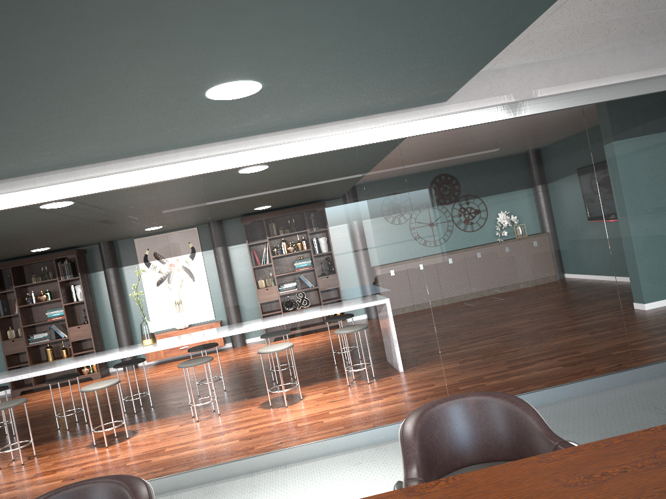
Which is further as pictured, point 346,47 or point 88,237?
point 88,237

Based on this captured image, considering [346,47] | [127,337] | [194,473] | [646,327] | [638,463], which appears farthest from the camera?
[127,337]

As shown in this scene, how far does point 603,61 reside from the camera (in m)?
3.76

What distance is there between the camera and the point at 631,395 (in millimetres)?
3619

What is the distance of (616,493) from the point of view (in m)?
1.11

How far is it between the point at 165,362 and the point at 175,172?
6.11 meters

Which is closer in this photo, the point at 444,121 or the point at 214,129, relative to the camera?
the point at 214,129

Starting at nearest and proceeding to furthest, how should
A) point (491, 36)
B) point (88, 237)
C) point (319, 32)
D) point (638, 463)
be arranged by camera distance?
1. point (638, 463)
2. point (319, 32)
3. point (491, 36)
4. point (88, 237)

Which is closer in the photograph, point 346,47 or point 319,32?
point 319,32

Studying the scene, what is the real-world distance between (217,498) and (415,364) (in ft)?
4.70

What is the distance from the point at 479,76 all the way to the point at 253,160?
1.53 meters

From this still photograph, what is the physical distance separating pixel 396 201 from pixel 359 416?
139 centimetres

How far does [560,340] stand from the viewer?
3.80m

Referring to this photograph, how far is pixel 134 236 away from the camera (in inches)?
355

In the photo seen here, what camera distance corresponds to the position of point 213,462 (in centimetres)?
357

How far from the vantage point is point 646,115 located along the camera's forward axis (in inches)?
153

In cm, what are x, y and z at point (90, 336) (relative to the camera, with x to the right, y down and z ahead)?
(-364, 130, 864)

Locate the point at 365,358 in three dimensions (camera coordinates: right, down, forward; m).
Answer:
(0.21, 0.70, 3.67)

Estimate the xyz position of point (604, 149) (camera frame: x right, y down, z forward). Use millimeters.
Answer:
(1812, -666, 3848)

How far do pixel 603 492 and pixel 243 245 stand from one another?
2747mm

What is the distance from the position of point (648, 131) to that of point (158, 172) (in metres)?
3.23

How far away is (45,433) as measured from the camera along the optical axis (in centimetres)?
578

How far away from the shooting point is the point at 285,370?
3.61 m
